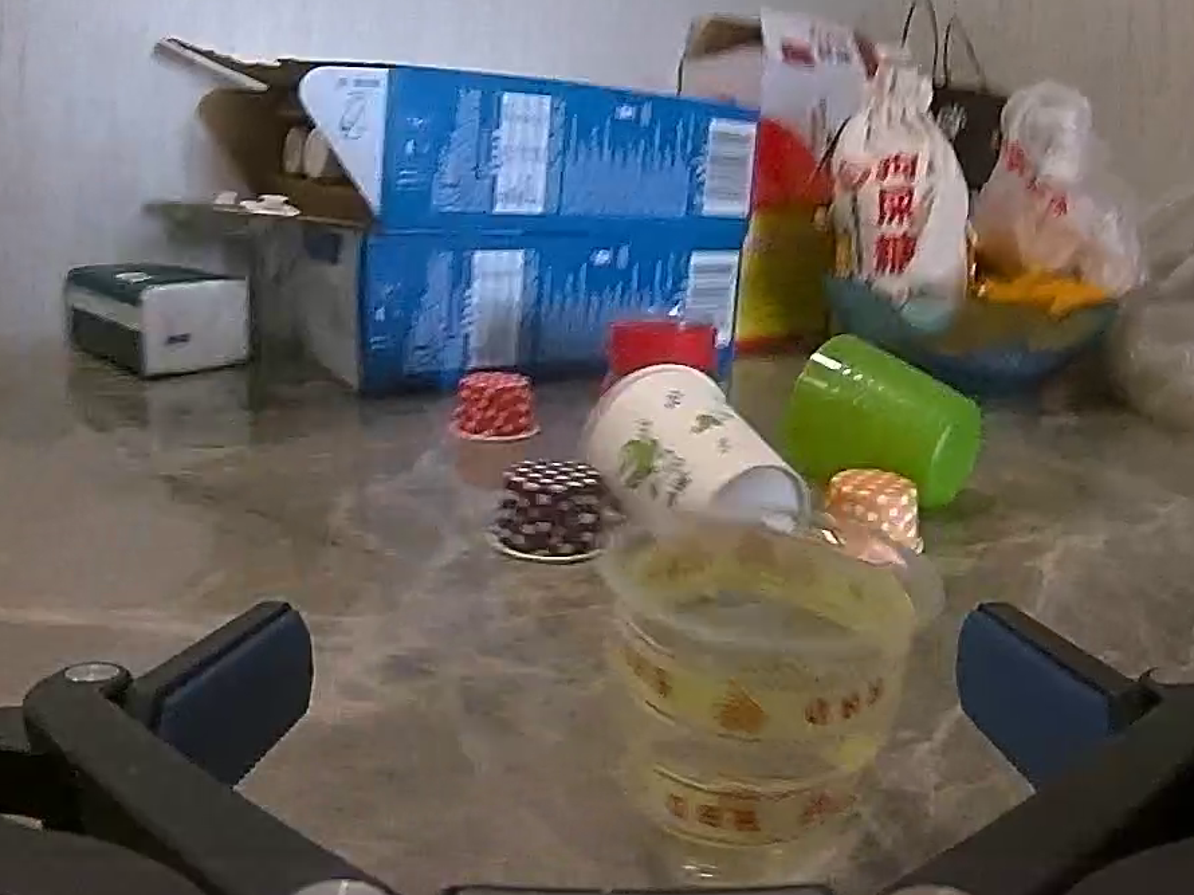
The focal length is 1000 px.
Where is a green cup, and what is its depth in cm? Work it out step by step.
Location: (859, 408)
Opposite edges: (795, 389), (967, 476)
Size in the image = √((967 − 795)² + (476 − 389)²) = 193 px
Real size ≈ 9.7 cm
Depth = focal length × real size / size in the image = 1000 × 9.7 / 193 = 50.3 cm
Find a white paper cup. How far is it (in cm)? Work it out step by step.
Location: (666, 434)
Opposite edges: (632, 518), (741, 419)
Size in the image = √((741 − 632)² + (518 − 419)²) = 147 px
Real size ≈ 5.8 cm
Depth = focal length × real size / size in the image = 1000 × 5.8 / 147 = 39.5 cm
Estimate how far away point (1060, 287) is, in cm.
69.2
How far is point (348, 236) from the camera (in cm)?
60.9
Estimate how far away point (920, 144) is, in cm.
73.3
